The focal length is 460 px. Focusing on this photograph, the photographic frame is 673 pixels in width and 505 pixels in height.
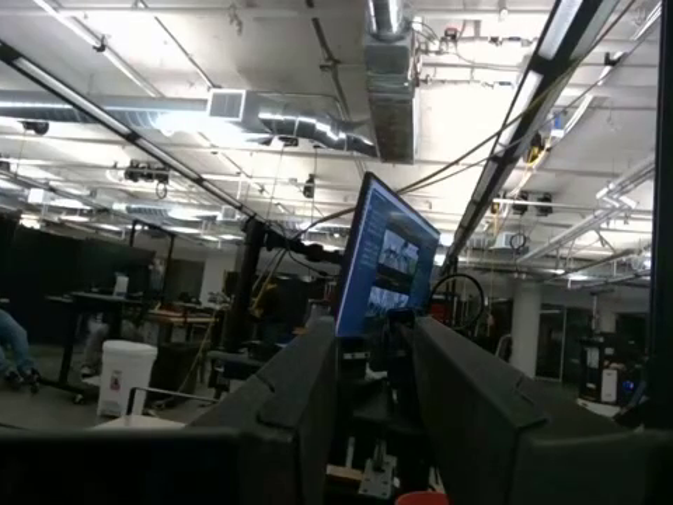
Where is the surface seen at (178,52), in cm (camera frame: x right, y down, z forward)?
(-111.4, -141.0, 319.8)

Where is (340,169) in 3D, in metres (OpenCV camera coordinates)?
(0.035, -0.856, 4.686)

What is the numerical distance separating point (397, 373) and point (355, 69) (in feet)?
9.66

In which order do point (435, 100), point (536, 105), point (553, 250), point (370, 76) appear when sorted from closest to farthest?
1. point (536, 105)
2. point (370, 76)
3. point (435, 100)
4. point (553, 250)

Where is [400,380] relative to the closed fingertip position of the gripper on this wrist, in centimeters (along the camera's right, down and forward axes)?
(7.9, 15.8, 51.9)

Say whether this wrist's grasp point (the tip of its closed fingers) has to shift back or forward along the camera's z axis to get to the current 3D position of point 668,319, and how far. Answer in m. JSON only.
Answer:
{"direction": "forward", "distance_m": 0.561}

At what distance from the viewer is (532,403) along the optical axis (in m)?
0.07

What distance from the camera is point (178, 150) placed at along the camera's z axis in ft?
15.18

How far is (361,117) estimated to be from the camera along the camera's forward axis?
12.271 feet

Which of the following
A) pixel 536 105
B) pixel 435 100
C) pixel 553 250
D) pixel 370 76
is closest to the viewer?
pixel 536 105

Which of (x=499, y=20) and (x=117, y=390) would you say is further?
(x=117, y=390)

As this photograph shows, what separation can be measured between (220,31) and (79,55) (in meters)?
1.18

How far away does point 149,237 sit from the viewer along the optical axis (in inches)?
191.82

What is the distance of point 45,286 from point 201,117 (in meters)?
2.14

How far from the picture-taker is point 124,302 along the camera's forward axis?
152.68 inches

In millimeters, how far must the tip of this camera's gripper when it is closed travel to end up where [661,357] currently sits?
743

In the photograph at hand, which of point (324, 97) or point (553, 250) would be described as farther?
point (553, 250)

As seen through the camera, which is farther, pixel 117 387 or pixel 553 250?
pixel 553 250

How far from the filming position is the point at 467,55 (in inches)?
111.05

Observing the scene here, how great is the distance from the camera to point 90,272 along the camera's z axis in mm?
4340

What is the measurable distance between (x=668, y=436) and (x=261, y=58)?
347.7 centimetres

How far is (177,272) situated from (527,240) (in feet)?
11.88

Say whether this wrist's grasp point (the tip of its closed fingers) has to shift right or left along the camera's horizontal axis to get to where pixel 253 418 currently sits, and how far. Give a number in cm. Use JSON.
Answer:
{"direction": "left", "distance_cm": 2.1}

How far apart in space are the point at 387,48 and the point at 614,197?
277.4 centimetres

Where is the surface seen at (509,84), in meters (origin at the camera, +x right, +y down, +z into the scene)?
(1.131, -1.095, 2.969)

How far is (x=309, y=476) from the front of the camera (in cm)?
6.6

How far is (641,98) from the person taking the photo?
288.8 centimetres
